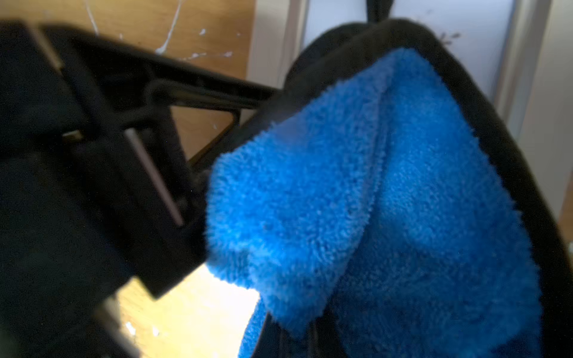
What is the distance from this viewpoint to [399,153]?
78 mm

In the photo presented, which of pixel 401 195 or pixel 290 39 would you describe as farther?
pixel 290 39

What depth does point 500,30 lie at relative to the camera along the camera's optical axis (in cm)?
9.0

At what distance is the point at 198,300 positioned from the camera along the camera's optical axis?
0.142 metres

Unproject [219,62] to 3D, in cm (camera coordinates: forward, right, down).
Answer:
(13.1, -4.3, -7.1)

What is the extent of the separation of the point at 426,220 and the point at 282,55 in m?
0.109

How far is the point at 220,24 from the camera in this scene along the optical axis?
130mm

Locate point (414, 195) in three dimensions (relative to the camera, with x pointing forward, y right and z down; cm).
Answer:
(7.7, 5.0, 0.6)

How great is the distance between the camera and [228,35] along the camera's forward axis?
0.423ft

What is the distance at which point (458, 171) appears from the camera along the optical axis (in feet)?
0.247

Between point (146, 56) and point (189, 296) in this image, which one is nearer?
point (146, 56)

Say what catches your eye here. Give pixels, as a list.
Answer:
- bunched bright blue cloth [356,201]

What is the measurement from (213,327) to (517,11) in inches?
9.20

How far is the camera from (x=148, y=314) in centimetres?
15.4

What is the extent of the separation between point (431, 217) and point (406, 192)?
1.2 centimetres

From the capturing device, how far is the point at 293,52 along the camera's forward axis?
4.61 inches
